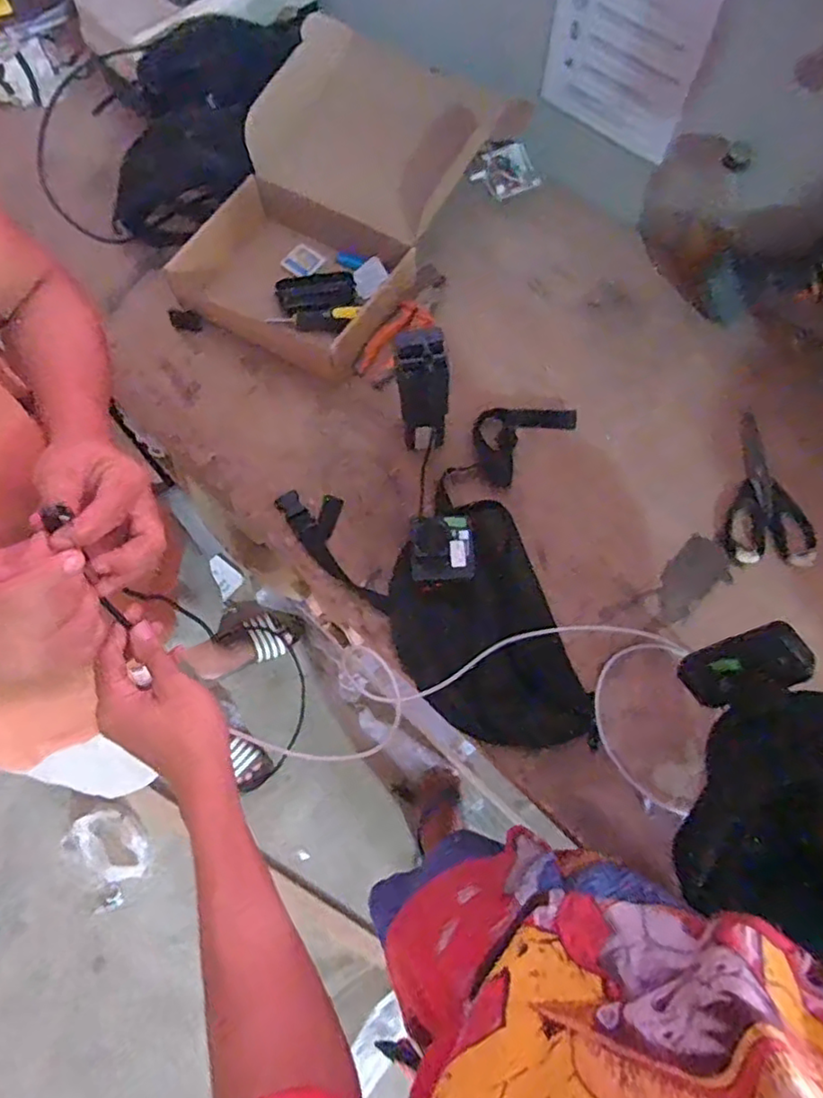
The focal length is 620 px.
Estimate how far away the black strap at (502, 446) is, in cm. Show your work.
Edges: (472, 427), (576, 427)
Real span ≈ 13.0 cm
Span in the image = 576 - 472 = 104 px
Distance from the camera = focal length * real span / span in the image = 620 * 13.0 / 104 = 77.5 cm
